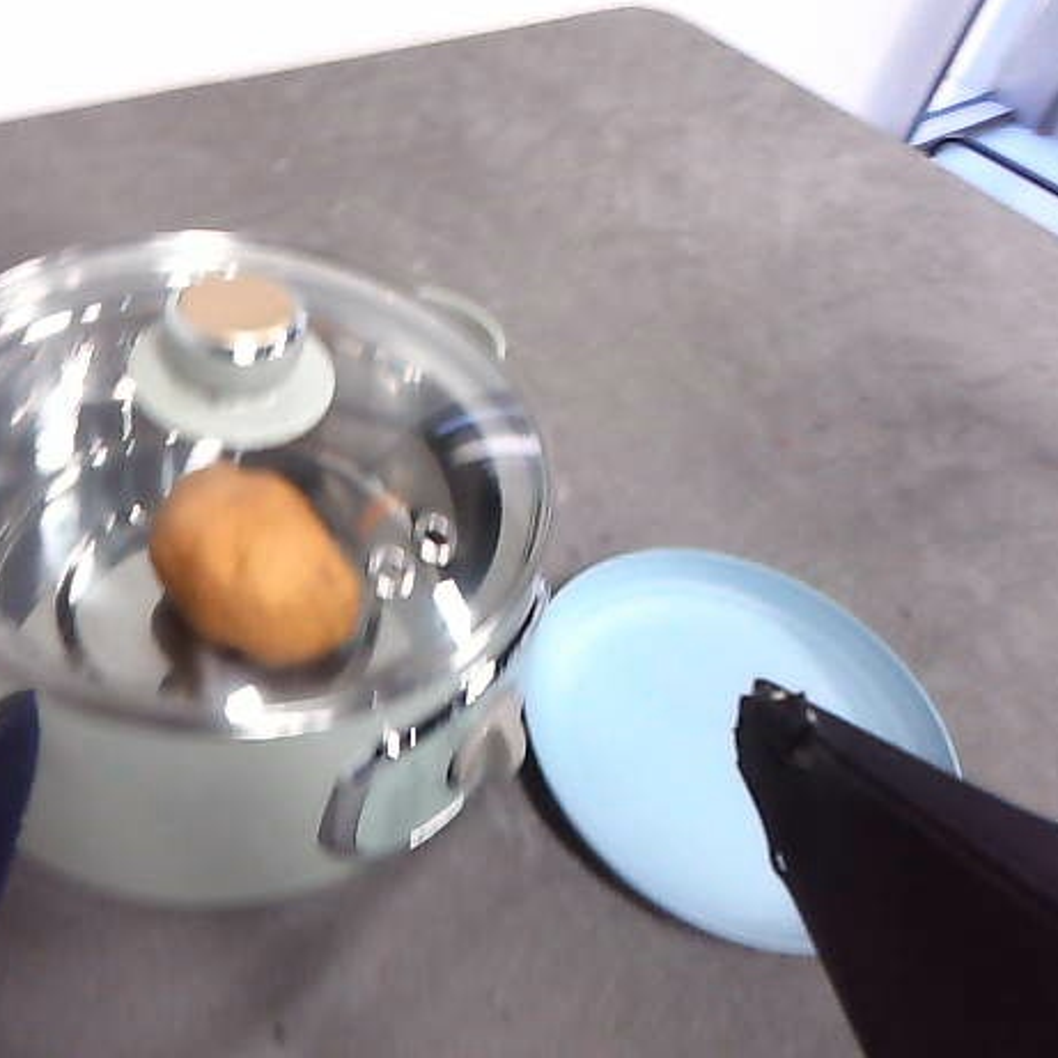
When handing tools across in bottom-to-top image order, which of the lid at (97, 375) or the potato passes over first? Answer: The potato.
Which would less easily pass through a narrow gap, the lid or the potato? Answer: The lid.
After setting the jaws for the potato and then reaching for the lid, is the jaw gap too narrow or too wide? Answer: Too narrow.
